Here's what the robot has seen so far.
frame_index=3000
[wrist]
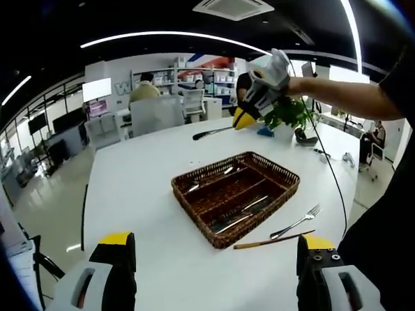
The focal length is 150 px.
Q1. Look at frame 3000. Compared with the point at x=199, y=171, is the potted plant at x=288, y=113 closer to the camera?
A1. nope

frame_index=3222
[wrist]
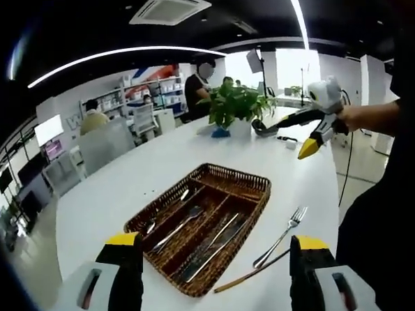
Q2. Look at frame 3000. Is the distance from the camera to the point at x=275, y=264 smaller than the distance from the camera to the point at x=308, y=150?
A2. yep

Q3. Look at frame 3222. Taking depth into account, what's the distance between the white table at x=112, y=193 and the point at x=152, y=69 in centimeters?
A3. Roughly 508cm in a straight line.

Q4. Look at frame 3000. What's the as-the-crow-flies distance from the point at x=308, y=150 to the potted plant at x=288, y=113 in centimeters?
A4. approx 25cm

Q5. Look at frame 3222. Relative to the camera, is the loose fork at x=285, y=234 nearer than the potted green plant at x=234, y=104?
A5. yep

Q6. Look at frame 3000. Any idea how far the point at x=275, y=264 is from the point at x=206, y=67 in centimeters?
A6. roughly 533cm

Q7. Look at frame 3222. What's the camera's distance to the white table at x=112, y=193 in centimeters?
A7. Depth: 53cm.

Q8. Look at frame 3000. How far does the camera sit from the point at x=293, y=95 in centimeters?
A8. 27cm from the camera.

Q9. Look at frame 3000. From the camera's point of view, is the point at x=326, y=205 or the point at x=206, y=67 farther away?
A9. Probably the point at x=206, y=67.

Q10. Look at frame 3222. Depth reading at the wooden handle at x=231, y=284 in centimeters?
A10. About 19cm from the camera.

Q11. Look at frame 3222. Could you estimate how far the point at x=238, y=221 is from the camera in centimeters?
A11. 33cm, roughly.

